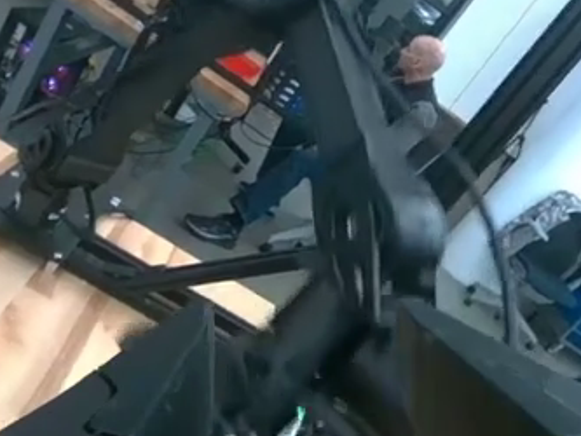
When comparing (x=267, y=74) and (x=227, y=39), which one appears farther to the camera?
(x=267, y=74)

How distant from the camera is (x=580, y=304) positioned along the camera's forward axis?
14.886 ft

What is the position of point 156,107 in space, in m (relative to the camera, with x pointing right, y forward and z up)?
(-0.134, 0.554, 0.110)

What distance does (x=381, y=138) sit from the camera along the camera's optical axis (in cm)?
36.0

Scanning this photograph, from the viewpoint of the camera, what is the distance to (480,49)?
4568mm

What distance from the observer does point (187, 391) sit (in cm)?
7.8

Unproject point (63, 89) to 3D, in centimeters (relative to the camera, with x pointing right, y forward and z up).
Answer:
(-102.8, 250.3, 58.0)

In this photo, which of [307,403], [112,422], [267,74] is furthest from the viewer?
[267,74]

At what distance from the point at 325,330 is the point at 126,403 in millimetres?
278

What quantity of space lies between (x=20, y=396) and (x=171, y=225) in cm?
215.5

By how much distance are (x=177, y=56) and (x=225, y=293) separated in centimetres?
40.7

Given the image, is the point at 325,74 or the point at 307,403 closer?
the point at 307,403

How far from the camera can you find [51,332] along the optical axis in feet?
1.863

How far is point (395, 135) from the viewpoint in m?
0.375

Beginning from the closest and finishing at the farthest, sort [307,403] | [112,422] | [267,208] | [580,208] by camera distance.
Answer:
1. [112,422]
2. [307,403]
3. [267,208]
4. [580,208]

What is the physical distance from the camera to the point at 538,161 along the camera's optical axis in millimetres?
4548

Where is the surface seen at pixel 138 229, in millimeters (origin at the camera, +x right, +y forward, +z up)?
(-224, 820, -17)

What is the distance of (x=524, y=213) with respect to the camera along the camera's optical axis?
15.018ft

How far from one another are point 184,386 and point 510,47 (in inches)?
195.17

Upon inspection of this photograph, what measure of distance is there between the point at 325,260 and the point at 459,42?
4.662m

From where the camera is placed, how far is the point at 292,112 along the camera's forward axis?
230.7 cm

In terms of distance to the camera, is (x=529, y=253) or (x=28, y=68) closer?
(x=28, y=68)

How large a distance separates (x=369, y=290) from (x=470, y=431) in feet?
0.796
